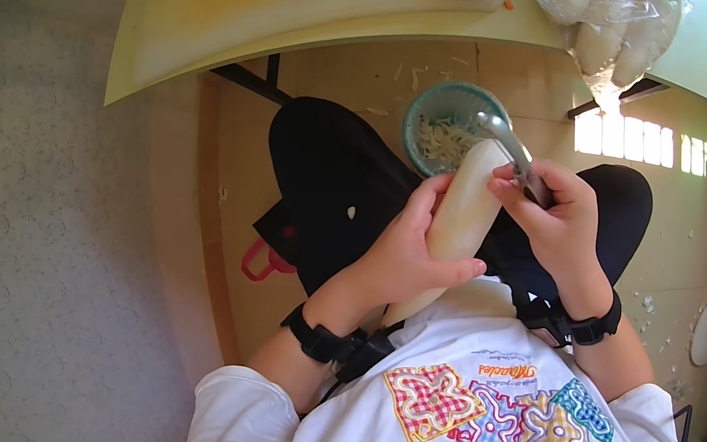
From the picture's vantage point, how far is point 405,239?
268 millimetres

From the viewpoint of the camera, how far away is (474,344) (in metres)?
0.271

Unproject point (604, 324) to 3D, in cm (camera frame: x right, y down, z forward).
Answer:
(23.7, 9.5, 22.4)

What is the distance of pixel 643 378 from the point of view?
0.693 feet

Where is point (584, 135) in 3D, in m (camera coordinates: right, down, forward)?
(0.777, -0.318, 0.863)

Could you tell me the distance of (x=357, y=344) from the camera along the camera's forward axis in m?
0.310

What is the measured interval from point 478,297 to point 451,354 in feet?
0.286

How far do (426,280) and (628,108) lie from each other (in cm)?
117.5

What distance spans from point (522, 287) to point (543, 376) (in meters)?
0.157

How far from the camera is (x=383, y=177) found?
482 mm

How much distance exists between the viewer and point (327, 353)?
0.986 feet

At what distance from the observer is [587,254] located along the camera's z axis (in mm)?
212

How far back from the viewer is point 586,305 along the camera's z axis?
22.7 cm

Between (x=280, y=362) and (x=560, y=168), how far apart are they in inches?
12.48

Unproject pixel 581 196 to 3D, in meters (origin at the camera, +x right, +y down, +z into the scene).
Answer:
(0.178, -0.024, 0.206)

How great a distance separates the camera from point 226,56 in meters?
0.308
